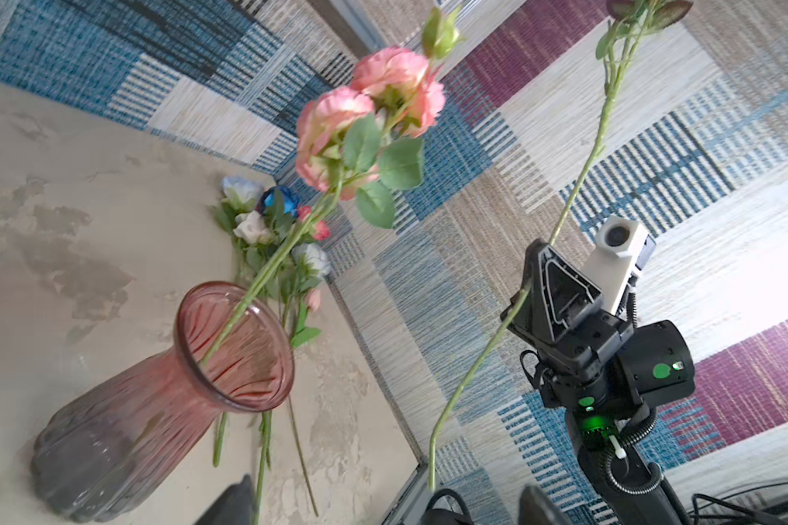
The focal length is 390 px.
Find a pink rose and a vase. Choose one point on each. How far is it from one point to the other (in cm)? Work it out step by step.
Pink rose: pixel (394, 66), depth ≈ 29.6 cm
Vase: pixel (113, 442), depth ≈ 29.3 cm
Offset across the image ≈ 33.7 cm
Depth offset = 29.6 - 29.3 = 0.3 cm
Straight-line distance = √(offset across the image² + depth offset²) = √(33.7² + 0.3²) = 33.7 cm
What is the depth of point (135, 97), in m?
0.636
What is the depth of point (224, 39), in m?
0.640
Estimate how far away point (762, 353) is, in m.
0.630
